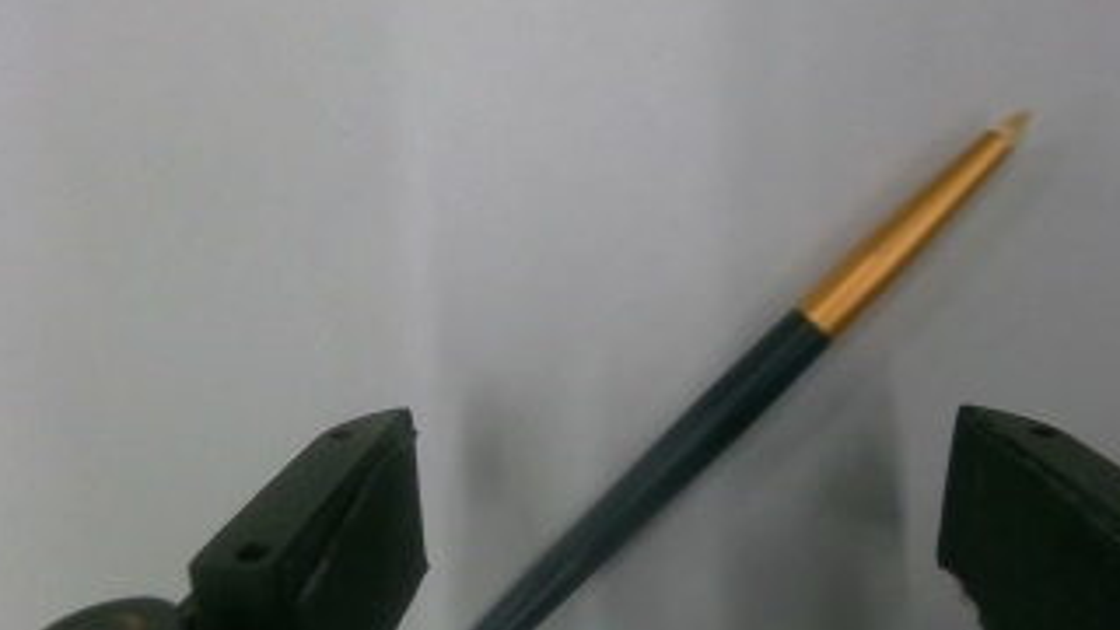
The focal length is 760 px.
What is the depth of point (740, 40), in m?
0.113
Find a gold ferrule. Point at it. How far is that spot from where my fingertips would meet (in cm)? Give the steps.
Where the fingertips would meet: at (678, 450), depth ~ 11.2 cm
Gold ferrule: at (859, 278), depth ~ 10.8 cm
Forward = object depth - fingertip depth = 10.8 - 11.2 = -0.4 cm
Right of the fingertips ~ 2.5 cm
Down from the fingertips ~ -2.5 cm
Distance = sqrt(forward**2 + right**2 + down**2) = sqrt((-0.4)**2 + 2.5**2 + (-2.5)**2) = 3.6 cm
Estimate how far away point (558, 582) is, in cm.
11.7
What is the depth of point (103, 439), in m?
0.128
